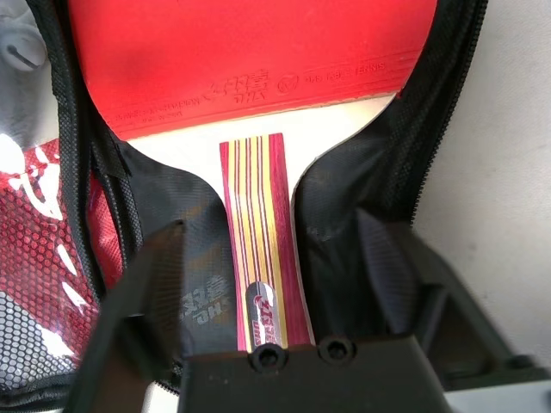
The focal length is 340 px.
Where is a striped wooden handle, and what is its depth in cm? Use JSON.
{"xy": [272, 313], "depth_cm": 13.1}
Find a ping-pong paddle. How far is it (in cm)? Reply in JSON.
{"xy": [170, 66], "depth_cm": 13.0}
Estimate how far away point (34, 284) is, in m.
0.164
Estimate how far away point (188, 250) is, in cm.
14.2
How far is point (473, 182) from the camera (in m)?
0.130
